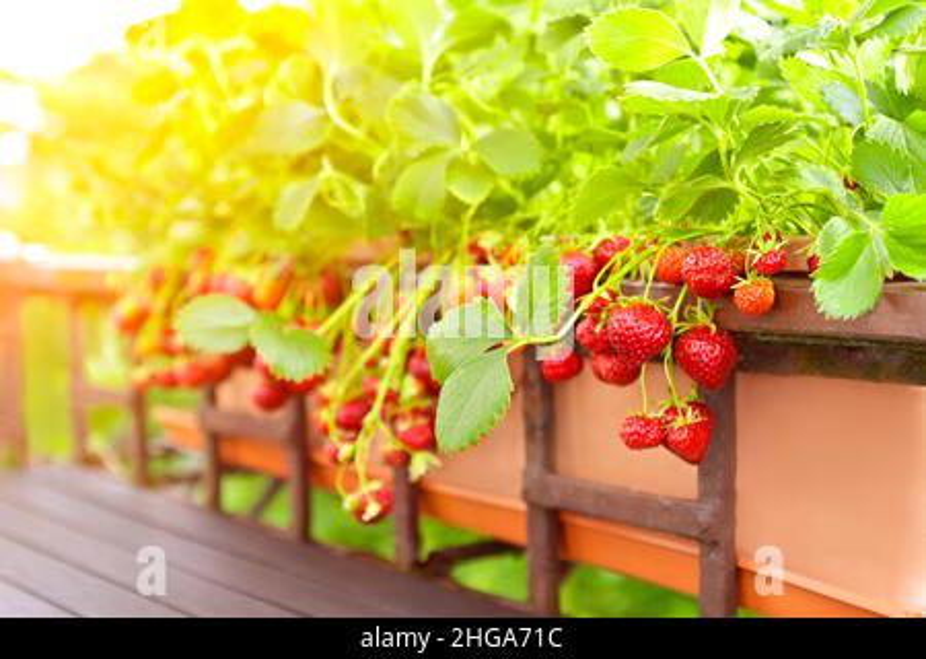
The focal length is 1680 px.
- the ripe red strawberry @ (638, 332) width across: 3.0 cm
